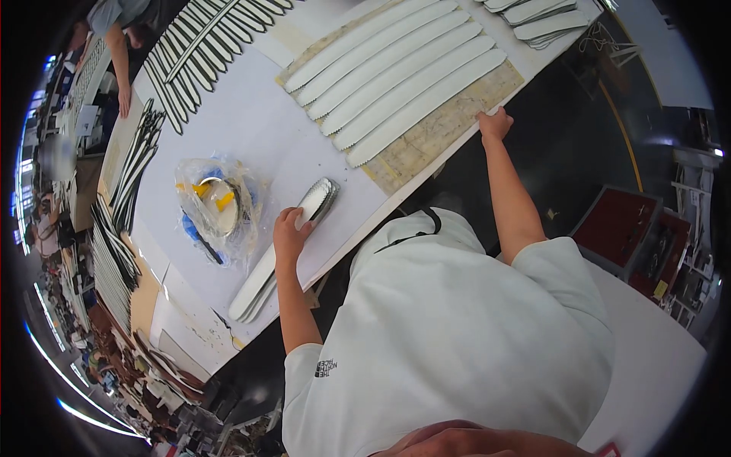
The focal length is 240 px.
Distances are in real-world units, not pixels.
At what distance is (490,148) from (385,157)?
0.838 feet

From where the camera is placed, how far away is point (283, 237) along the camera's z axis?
0.495 meters

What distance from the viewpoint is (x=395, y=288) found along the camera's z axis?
13.48 inches

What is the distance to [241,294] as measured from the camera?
0.650 metres

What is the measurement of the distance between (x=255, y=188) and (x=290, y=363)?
42.9 cm

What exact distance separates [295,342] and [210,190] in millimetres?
474

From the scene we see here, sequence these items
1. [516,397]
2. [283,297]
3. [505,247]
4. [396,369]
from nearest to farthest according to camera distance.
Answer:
[516,397]
[396,369]
[505,247]
[283,297]

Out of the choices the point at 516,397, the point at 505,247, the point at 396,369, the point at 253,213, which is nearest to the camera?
the point at 516,397

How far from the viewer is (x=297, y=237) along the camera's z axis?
20.40 inches

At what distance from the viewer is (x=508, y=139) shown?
138.2 cm

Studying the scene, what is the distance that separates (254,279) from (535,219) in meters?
0.734

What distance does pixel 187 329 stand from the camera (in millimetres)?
723

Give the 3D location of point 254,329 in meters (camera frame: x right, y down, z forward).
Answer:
(-0.411, 0.382, 0.687)

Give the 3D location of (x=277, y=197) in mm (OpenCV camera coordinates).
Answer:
(-253, -63, 594)

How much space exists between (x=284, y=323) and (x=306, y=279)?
0.210 metres

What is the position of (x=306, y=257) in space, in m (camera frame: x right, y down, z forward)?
(-0.183, 0.102, 0.635)

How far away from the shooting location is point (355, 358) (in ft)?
0.779

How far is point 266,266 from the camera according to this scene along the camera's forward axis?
0.626 meters

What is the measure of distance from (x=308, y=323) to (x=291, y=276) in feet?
0.363

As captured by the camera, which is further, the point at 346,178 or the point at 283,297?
the point at 346,178

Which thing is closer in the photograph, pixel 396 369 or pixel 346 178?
pixel 396 369

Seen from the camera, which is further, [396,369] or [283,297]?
[283,297]

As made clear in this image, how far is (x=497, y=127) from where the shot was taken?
0.451m
